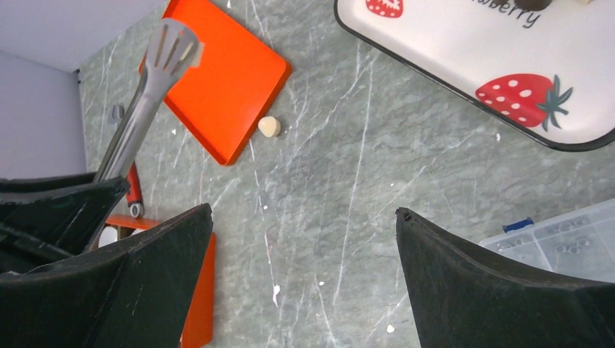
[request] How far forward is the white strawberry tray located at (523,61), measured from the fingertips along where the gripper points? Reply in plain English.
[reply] The axial distance from the jaws to the white strawberry tray located at (523,61) is 224 mm.
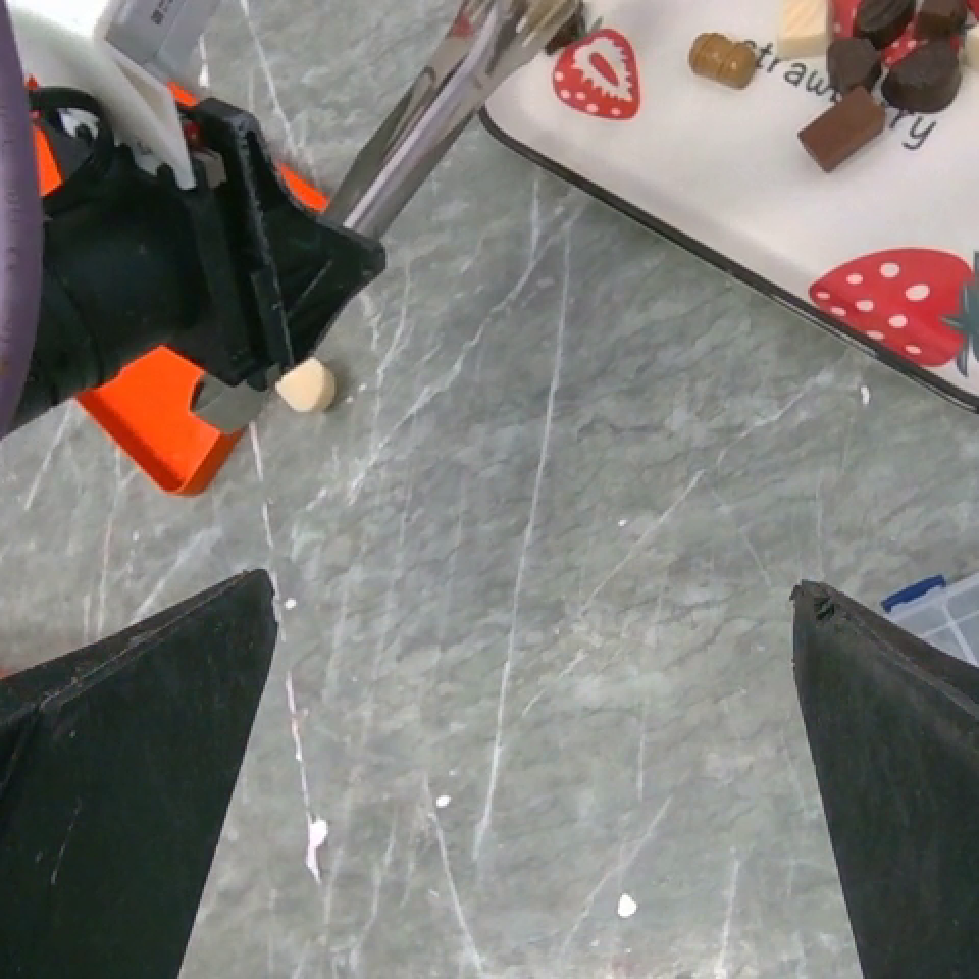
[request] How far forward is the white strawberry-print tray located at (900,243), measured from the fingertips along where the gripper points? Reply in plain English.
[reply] The axial distance from the jaws to the white strawberry-print tray located at (900,243) is 267 mm.
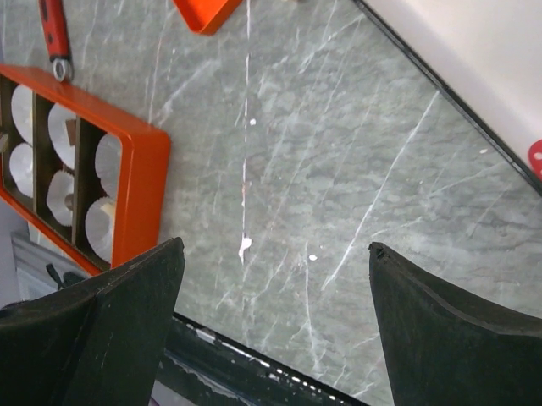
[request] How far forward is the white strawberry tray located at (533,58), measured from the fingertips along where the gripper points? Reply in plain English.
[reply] The axial distance from the jaws to the white strawberry tray located at (533,58) is 138 mm.
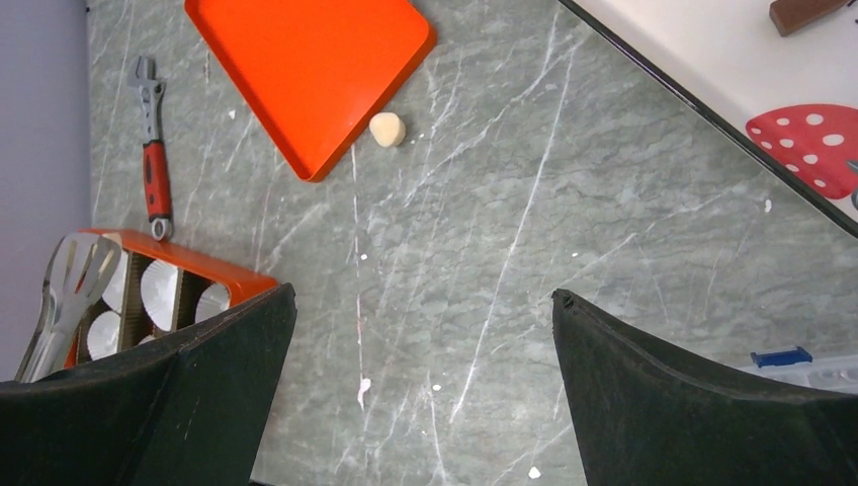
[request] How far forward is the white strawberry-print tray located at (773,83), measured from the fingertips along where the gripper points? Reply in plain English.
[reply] The axial distance from the jaws to the white strawberry-print tray located at (773,83) is 182 mm.
